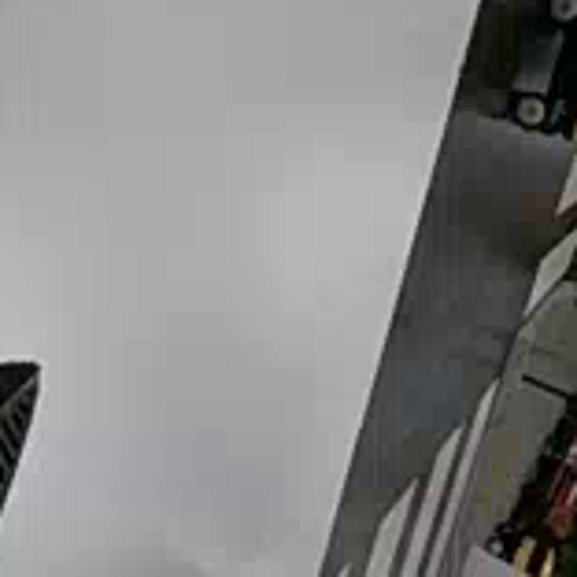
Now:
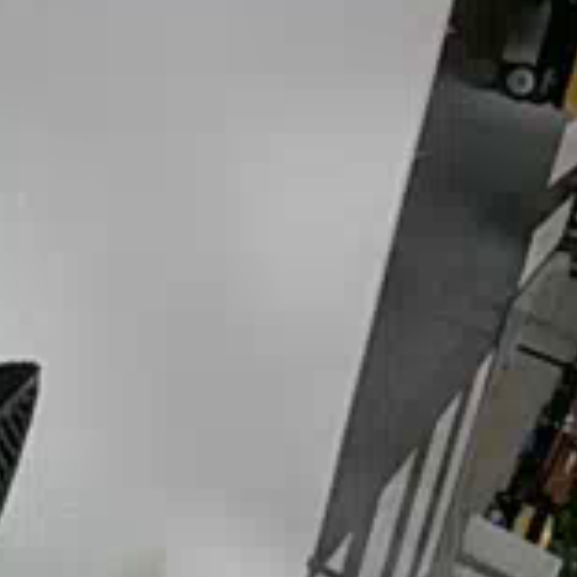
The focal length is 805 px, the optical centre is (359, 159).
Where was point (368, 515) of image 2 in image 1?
[367, 545]
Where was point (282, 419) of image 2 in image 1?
[290, 471]
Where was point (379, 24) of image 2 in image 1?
[397, 80]
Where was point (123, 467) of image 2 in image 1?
[131, 529]
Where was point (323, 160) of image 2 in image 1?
[339, 216]
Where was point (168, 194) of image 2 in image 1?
[185, 258]
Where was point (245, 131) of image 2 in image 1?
[264, 192]
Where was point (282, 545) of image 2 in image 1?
out of view
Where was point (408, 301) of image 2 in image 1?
[413, 329]
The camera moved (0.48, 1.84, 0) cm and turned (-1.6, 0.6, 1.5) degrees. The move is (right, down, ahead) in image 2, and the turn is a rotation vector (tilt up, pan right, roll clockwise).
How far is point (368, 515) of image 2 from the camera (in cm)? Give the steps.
Same point in image 1: (367, 545)
Lens distortion: small
With the camera's turn undone = (367, 545) rotated by (1.6, -0.6, -1.5) degrees = (368, 517)
Disparity in y = 517 - 515 = 2 px, too small to triangulate
Depth by eye ≈ 427.0 cm
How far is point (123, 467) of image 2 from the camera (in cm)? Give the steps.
Same point in image 1: (131, 529)
Lens distortion: small
With the camera's turn undone = (131, 529) rotated by (1.6, -0.6, -1.5) degrees = (134, 509)
Disparity in y = 509 - 467 = 42 px
Pixels from centre = 509 - 159 = 350 px
Depth = (focal length * move down - pixels from centre * move ahead) / disparity = (805 * 1.84 - 350 * 0) / 42 = (1481.2 - 0) / 42 = 1481.2 / 42 = 35.3 cm
